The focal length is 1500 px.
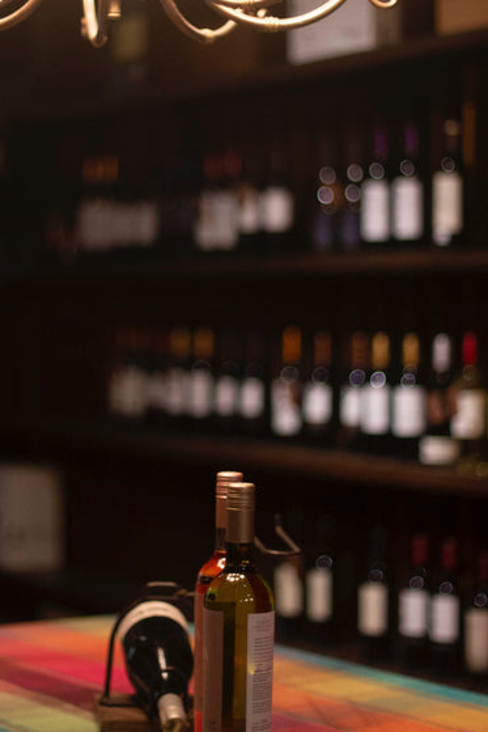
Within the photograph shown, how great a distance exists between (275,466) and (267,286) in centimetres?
54

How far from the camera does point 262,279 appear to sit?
379cm

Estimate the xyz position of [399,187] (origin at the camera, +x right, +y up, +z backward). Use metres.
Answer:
(0.32, 0.37, -3.11)

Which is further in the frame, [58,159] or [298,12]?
[58,159]

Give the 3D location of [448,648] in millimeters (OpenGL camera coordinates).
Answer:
(407, -562, -3067)

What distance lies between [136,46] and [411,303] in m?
1.12

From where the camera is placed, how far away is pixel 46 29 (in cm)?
423

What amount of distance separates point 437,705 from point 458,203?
1.32 metres

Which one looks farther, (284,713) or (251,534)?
(284,713)

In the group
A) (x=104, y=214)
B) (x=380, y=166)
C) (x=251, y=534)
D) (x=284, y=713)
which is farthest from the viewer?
(x=104, y=214)

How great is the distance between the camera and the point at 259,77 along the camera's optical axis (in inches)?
134

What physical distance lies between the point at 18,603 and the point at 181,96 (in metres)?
1.71

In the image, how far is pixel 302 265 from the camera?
331 cm

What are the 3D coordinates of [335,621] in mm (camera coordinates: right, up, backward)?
(202, -562, -3384)

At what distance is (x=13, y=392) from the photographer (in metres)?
4.48

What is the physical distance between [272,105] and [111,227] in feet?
1.87

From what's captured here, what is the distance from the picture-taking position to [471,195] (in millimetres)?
2999

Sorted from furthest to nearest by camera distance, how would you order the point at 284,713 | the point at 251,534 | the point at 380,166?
the point at 380,166, the point at 284,713, the point at 251,534

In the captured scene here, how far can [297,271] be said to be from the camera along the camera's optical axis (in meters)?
3.39

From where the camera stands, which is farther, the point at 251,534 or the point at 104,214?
the point at 104,214

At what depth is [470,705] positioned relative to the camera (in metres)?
1.93

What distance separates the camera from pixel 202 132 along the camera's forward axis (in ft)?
12.9

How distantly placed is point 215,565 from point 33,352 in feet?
9.49
